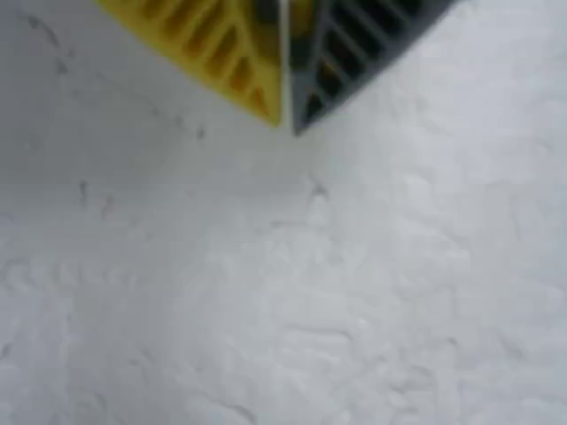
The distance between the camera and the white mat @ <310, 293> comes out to 0.153 m.
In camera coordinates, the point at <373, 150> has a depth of 0.164 m.
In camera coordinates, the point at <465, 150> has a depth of 0.162 m.
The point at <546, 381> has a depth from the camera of 0.142 m.
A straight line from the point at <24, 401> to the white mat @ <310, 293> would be 0.115 m long.
